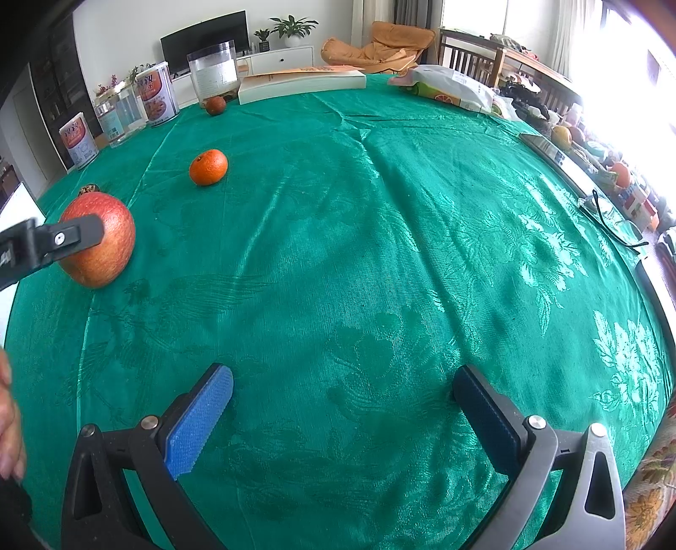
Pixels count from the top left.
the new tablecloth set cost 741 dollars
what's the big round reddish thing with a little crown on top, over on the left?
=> it looks like a pomegranate.
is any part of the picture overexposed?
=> yes, the window area at the upper right is blown out to white.
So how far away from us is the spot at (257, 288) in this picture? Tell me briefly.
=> Looks like 0.140 meters.
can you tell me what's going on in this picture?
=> a gripper is held over a table with a shiny green floral cloth, with some fruit, canisters and other items on it, and a living room with a tv and a tan armchair behind.
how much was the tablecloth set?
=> 741 dollars
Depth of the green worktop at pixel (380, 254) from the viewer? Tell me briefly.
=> Maybe 0.151 meters.
